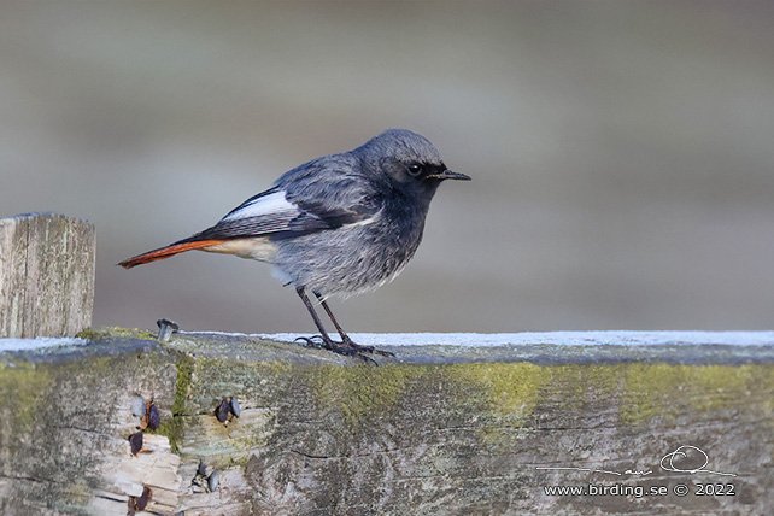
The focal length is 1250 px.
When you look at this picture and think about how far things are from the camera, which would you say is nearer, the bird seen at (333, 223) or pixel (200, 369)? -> It looks like pixel (200, 369) is nearer.
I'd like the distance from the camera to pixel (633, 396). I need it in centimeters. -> Looks like 37.5 centimeters.
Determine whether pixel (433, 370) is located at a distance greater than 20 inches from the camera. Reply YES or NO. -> NO
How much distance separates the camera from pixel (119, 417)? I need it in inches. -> It's 12.7 inches away.
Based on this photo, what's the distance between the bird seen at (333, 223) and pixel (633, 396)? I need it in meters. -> Looks like 0.147 meters.
